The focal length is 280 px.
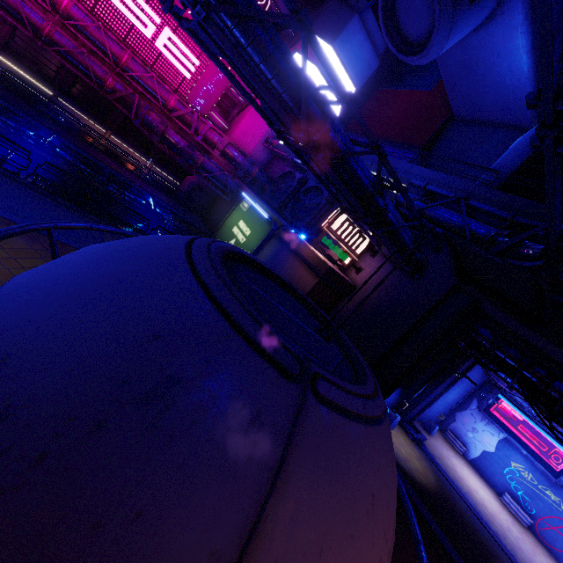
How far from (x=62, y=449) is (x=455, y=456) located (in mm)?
32663

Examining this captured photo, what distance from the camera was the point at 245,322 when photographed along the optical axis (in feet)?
10.0

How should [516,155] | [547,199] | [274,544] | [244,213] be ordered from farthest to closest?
[244,213] → [516,155] → [547,199] → [274,544]

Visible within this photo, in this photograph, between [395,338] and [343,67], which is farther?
[343,67]

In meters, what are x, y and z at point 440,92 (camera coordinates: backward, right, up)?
(-29.16, 16.45, 19.54)

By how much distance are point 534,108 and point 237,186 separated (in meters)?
26.7

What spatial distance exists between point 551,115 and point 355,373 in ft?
19.5

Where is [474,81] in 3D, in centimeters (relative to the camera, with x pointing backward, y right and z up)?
(-2230, 1529, 1585)

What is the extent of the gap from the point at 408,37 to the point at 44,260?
24325mm

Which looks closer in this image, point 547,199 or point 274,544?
point 274,544

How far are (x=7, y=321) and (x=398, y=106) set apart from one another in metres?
39.7

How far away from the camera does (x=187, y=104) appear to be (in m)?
32.9

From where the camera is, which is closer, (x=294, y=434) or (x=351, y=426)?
(x=294, y=434)

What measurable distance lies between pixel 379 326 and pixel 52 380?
16.5 metres

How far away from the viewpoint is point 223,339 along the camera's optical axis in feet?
9.20

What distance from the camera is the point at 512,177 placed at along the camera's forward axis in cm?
1656

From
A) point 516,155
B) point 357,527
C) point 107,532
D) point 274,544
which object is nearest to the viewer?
point 107,532

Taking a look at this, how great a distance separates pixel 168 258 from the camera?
3.55 m

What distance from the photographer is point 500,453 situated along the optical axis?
1038 inches

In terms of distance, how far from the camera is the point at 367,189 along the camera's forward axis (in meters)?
11.6

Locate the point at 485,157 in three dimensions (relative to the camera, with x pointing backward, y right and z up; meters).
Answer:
(-24.42, 17.67, 10.72)

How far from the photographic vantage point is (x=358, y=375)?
4.79m

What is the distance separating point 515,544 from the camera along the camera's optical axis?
18281 millimetres
